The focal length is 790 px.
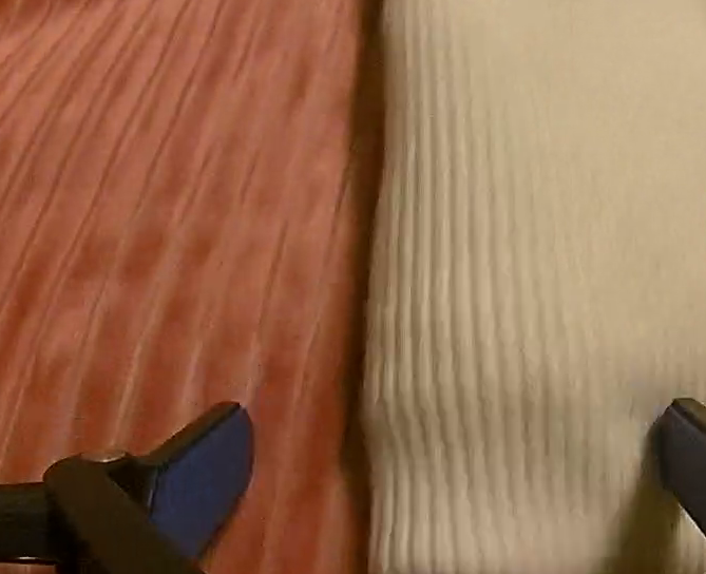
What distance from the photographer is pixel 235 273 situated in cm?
19.0

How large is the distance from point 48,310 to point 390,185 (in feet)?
0.28

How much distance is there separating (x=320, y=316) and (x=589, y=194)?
0.226 feet

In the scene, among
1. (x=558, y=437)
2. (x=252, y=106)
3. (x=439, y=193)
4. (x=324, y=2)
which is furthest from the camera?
(x=324, y=2)

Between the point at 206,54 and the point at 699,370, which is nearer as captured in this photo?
the point at 699,370

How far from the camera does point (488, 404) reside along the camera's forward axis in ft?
0.50

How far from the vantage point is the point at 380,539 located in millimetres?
152

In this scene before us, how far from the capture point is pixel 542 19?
212 mm

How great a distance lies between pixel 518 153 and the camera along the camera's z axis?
0.18 m

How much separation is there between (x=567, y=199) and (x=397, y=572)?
0.290 feet

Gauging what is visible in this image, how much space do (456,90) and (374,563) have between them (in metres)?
0.11

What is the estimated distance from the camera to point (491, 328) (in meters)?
0.16

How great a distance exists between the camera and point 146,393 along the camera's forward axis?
171 mm

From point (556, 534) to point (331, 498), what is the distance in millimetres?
48

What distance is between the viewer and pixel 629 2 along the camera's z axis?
9.59 inches

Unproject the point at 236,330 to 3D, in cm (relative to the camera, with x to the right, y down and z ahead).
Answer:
(-2.7, 1.0, 18.3)

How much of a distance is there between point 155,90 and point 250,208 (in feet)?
0.17

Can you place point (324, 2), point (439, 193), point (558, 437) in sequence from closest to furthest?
point (558, 437)
point (439, 193)
point (324, 2)

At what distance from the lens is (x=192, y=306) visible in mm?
184

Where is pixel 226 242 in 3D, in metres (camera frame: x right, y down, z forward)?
(-0.032, -0.011, 0.195)

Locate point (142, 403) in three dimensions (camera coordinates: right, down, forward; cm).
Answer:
(-4.7, 2.6, 17.0)

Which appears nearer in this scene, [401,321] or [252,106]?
[401,321]

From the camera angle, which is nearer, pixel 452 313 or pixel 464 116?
pixel 452 313
